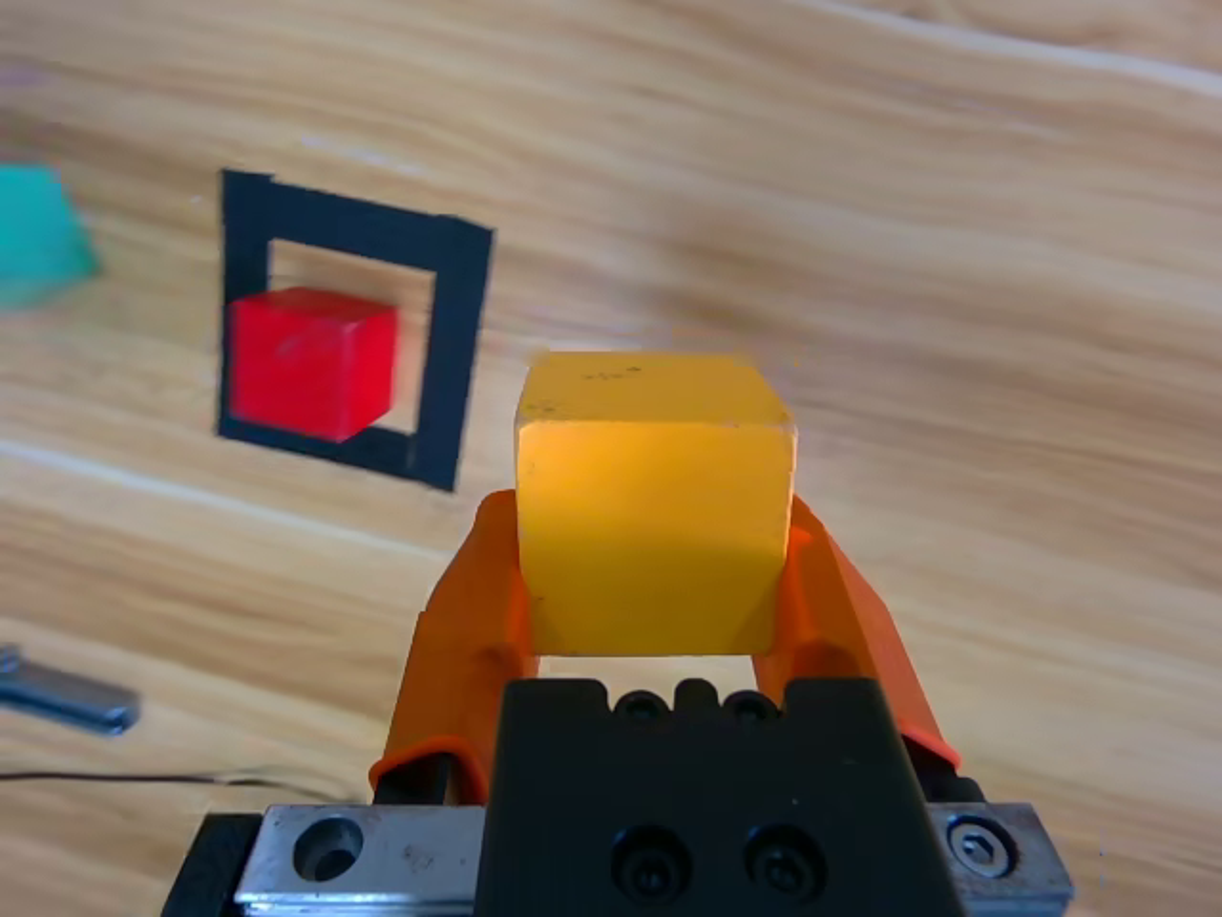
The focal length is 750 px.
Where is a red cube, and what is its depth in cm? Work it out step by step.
Pixel: (312, 362)
Edges: (232, 355), (395, 373)
Size in the image = √((395 − 232)² + (373 − 355)²) = 164 px
Real size ≈ 5.5 cm
Depth = focal length × real size ÷ size in the image = 750 × 5.5 ÷ 164 = 25.2 cm
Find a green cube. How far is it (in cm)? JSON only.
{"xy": [35, 230], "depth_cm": 26.1}
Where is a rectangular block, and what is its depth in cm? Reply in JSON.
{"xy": [653, 507], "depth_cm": 11.7}
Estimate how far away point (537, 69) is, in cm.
24.1
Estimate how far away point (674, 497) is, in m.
0.12
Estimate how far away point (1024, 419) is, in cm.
25.7
